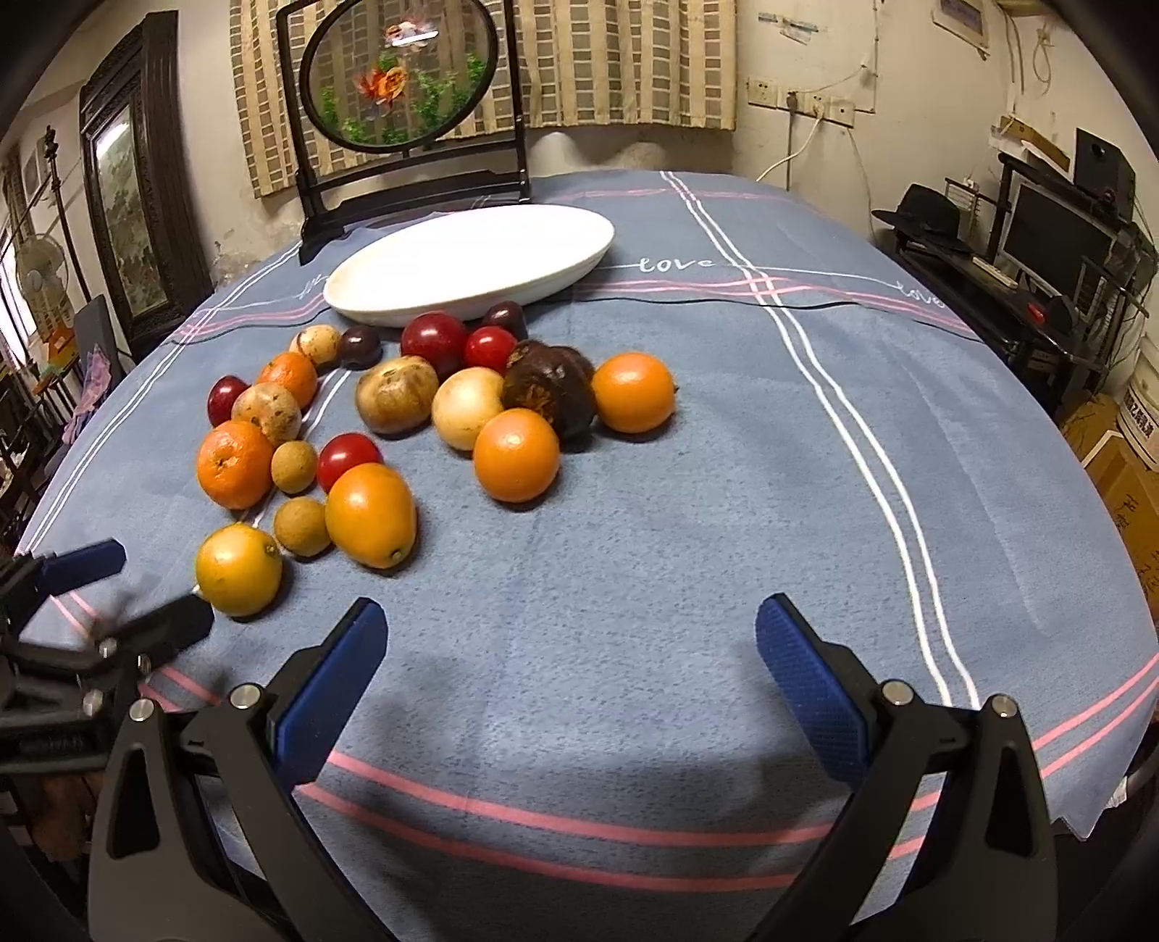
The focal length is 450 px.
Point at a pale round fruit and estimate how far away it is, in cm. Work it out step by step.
Location: (469, 400)
Opposite edges: (441, 436), (493, 371)
Size in pixels = sqrt((493 - 441)^2 + (436 - 371)^2) = 83 px
Physical size ≈ 3.8 cm
Distance from the camera = focal length * physical size / size in pixels = 450 * 3.8 / 83 = 20.6 cm
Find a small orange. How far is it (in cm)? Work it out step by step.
Location: (516, 446)
Opposite edges: (516, 409), (516, 502)
Size in pixels = 502 - 409 = 93 px
Physical size ≈ 3.7 cm
Distance from the camera = focal length * physical size / size in pixels = 450 * 3.7 / 93 = 17.9 cm
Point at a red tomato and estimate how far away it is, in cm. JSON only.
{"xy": [352, 449], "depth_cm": 17.7}
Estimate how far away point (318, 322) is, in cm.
32.8
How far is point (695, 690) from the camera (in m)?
0.120
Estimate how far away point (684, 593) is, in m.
0.147
